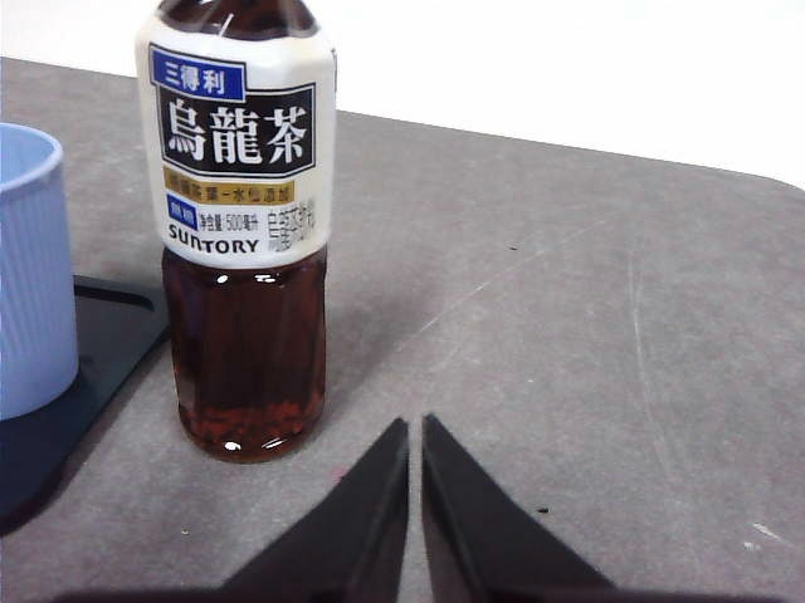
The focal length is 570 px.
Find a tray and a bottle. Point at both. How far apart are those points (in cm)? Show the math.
Tray: at (121, 317), depth ≈ 30.9 cm
Bottle: at (235, 74), depth ≈ 15.9 cm
Difference across the image ≈ 13.1 cm
Depth difference = 30.9 - 15.9 = 15.0 cm
Straight-line distance = sqrt(difference across the image^2 + depth difference^2) = sqrt(13.1^2 + 15.0^2) = 19.9 cm
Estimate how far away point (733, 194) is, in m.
0.613
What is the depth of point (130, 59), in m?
0.658
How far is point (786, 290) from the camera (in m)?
0.444
